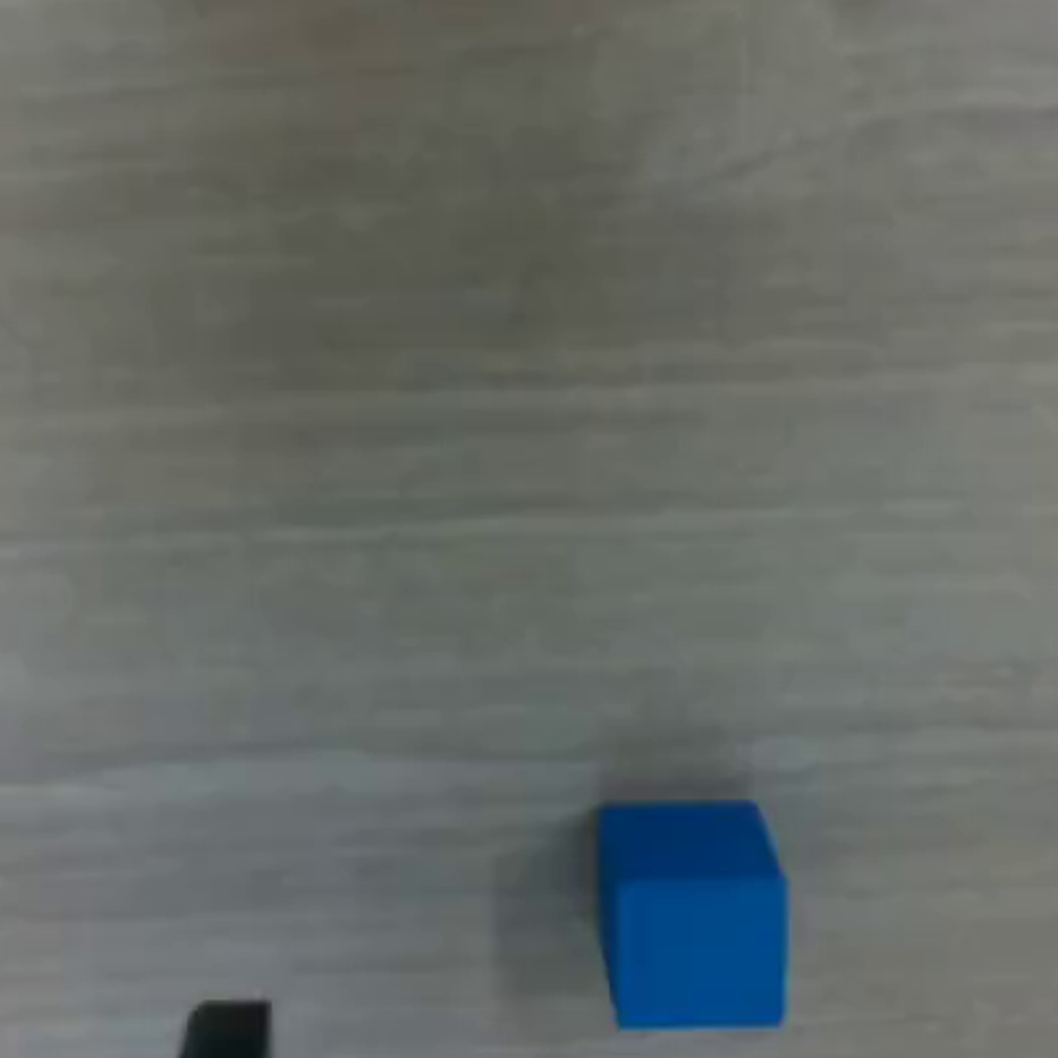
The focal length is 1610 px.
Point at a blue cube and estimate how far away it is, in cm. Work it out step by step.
Location: (689, 871)
Edges: (689, 806), (696, 1027)
Span in pixels = √((696 - 689)² + (1027 - 806)²) = 221 px
True span ≈ 3.4 cm
Depth = focal length × true span / span in pixels = 1610 × 3.4 / 221 = 24.8 cm
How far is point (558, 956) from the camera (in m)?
0.27
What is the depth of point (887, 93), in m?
0.23
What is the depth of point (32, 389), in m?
0.25
